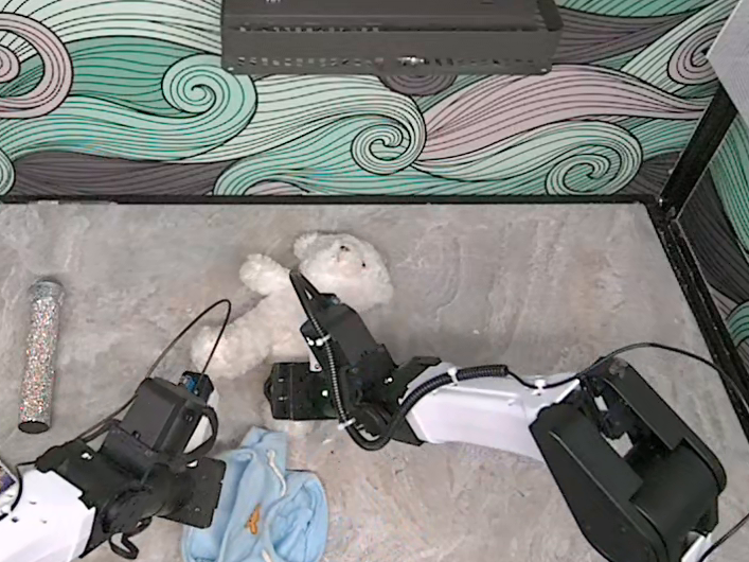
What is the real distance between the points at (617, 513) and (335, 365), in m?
0.31
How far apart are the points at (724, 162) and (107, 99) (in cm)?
92.4
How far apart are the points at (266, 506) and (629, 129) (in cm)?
79.7
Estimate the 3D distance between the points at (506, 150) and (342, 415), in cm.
63.0
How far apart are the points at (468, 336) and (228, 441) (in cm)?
36.4
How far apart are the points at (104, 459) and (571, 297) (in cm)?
75.9
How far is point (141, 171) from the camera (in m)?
1.23
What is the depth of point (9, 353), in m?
1.04
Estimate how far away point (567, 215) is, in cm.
121.6
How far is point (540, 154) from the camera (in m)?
1.21
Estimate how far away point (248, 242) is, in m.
1.19
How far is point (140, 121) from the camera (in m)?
1.19
